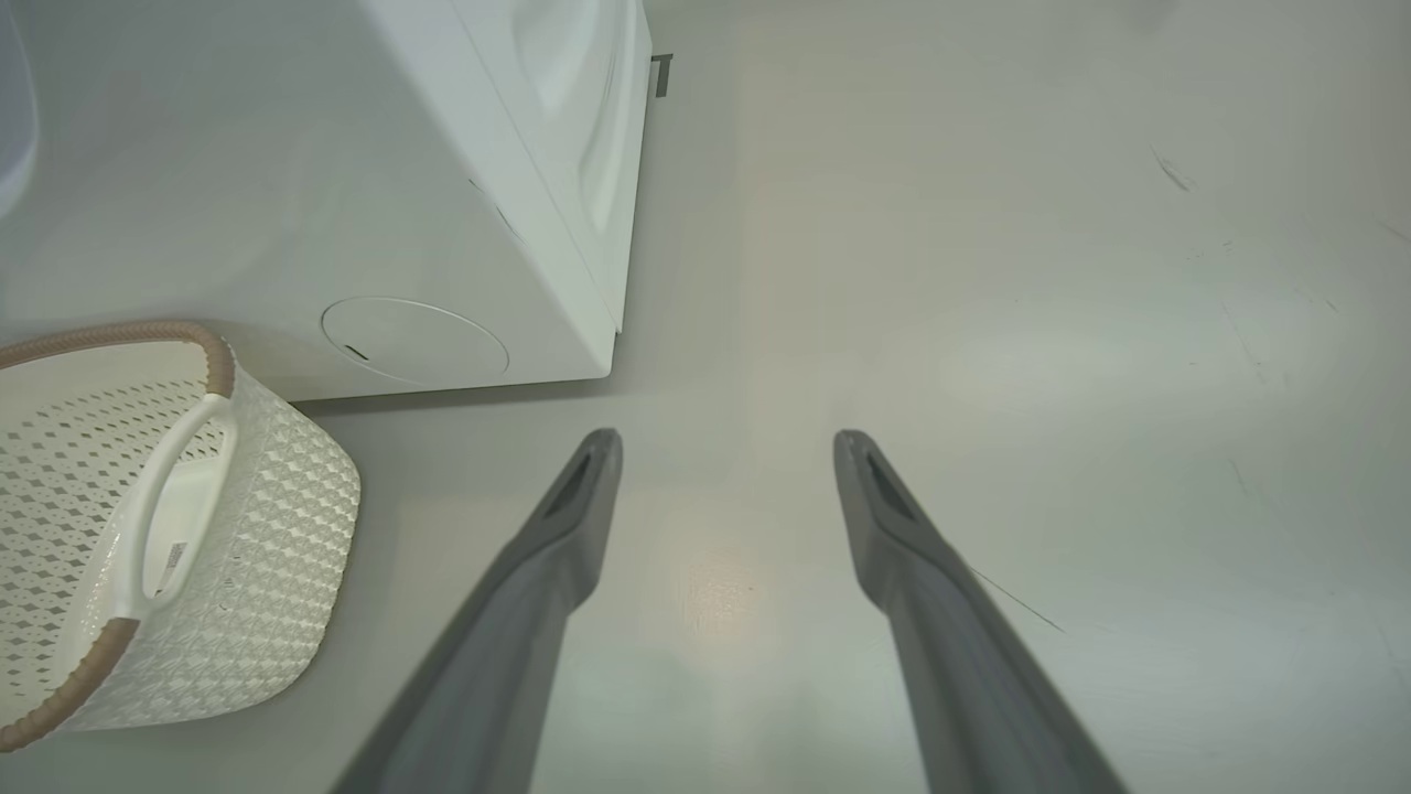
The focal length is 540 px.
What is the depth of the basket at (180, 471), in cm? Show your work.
Actual size ≈ 23.2 cm
Edge pixels: (180, 323), (180, 720)
Apparent size = 720 − 323 = 397 px
Distance = focal length × actual size ÷ apparent size = 540 × 23.2 ÷ 397 = 31.6 cm
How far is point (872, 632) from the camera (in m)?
0.330
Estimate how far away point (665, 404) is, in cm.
42.5
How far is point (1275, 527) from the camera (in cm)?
32.1
